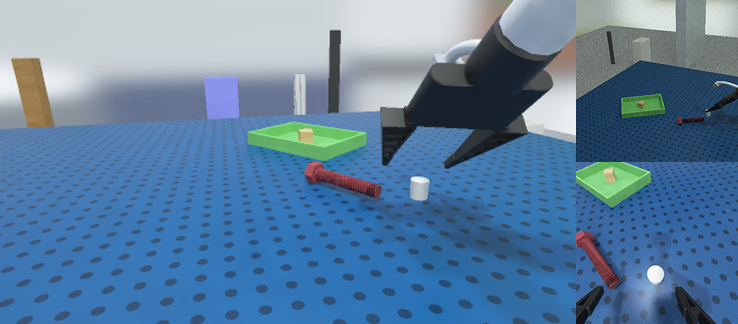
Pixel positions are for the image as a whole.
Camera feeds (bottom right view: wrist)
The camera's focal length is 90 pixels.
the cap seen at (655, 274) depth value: 0.137 metres
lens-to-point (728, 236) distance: 0.205 metres
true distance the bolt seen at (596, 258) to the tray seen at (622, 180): 0.294 metres
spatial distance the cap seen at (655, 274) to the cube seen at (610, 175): 0.341 metres
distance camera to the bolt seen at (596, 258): 0.151 metres
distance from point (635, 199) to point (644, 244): 0.150 metres
